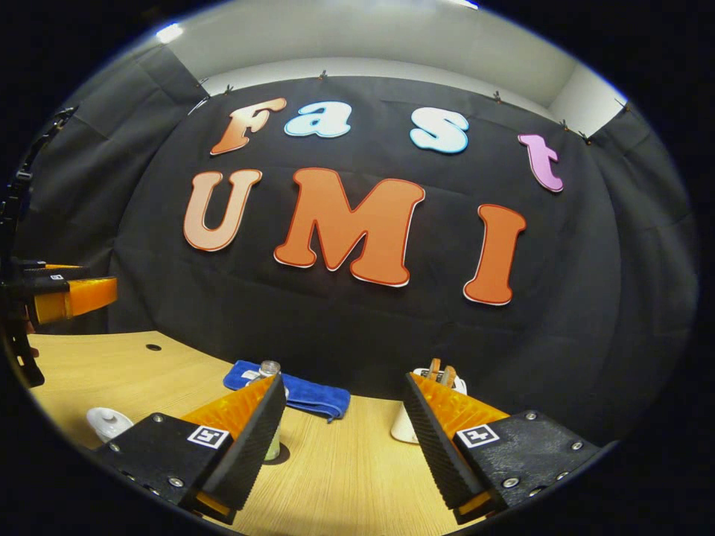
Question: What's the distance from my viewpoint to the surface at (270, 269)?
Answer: 58.6 centimetres.

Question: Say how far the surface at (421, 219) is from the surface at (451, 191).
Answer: 13.7 centimetres.

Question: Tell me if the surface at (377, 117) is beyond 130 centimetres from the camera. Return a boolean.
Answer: False

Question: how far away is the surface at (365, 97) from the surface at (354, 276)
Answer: 75.7 centimetres.

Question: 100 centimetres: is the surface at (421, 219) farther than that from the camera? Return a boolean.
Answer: False

